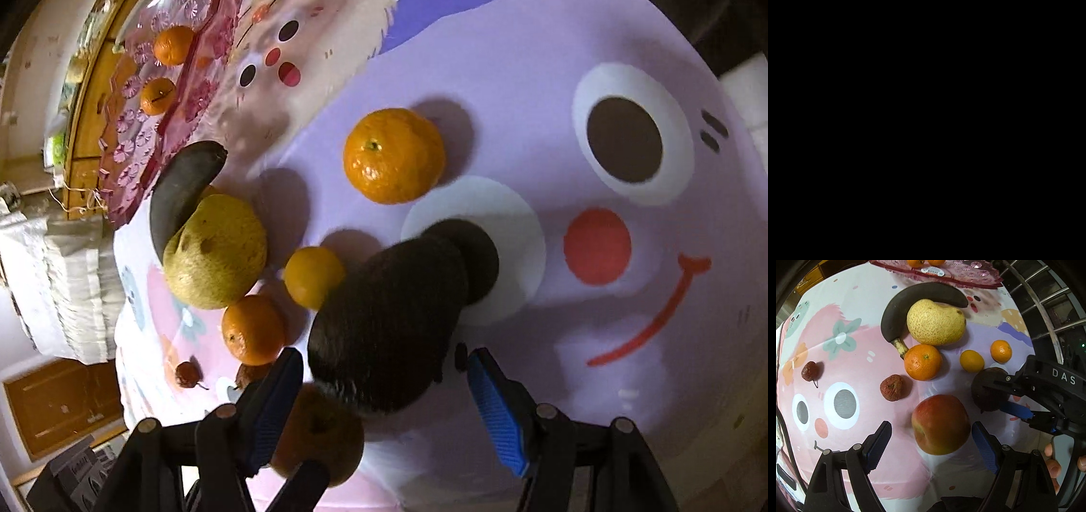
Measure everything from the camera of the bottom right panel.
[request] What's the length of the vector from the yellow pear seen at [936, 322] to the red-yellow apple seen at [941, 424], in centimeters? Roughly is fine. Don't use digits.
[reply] ten centimetres
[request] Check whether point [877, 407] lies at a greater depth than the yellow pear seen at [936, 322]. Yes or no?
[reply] yes
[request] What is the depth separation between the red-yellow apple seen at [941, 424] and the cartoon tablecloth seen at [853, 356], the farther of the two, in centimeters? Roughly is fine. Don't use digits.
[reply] four centimetres
